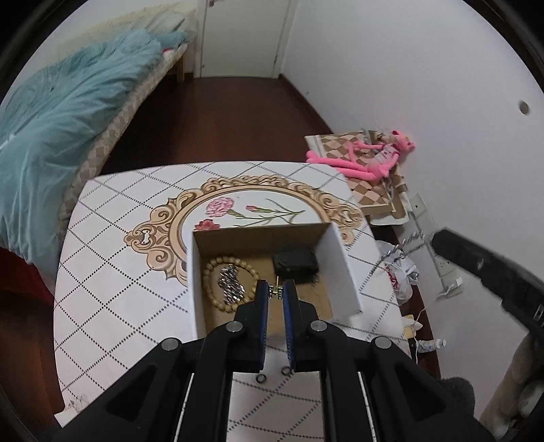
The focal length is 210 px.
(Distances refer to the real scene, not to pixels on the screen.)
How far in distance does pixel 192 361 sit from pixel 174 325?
19.5 cm

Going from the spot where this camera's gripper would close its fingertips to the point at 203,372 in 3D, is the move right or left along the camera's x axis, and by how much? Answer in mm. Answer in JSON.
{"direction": "left", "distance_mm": 22}

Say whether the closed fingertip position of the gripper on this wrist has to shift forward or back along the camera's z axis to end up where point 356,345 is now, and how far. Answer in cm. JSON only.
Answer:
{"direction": "back", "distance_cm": 5.9}

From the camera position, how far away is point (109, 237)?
25.8 cm

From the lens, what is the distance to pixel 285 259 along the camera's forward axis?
0.785 ft

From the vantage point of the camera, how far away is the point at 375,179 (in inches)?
31.32

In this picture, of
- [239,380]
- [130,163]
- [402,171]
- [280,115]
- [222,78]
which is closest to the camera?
[239,380]

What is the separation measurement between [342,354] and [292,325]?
2.7 cm

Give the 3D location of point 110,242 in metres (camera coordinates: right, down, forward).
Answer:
(-0.257, 0.018, 0.254)

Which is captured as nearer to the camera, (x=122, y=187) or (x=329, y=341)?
(x=329, y=341)

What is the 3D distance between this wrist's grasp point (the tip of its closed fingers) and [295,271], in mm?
131

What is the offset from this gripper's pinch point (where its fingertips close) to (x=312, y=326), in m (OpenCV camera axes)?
(0.016, 0.004, -0.052)

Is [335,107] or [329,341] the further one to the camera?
[335,107]

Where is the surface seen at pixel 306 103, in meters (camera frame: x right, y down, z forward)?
(0.275, -1.058, 1.490)

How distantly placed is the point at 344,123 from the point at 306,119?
1.462 ft

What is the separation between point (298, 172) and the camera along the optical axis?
1.334 feet

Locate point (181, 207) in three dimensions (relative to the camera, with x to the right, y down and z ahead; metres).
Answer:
(-0.149, -0.039, 0.313)

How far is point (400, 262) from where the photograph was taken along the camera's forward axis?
0.686 m

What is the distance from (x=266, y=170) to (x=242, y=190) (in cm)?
7.0

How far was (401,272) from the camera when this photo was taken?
644 mm

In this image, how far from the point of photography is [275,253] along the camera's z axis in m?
0.299

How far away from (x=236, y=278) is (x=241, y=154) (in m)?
0.966

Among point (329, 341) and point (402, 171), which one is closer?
point (329, 341)

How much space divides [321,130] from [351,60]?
0.587 meters

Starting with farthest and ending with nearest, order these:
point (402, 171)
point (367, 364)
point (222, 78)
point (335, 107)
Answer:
point (222, 78) > point (335, 107) > point (402, 171) > point (367, 364)

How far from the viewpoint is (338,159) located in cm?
80.4

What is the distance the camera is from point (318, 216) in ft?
1.167
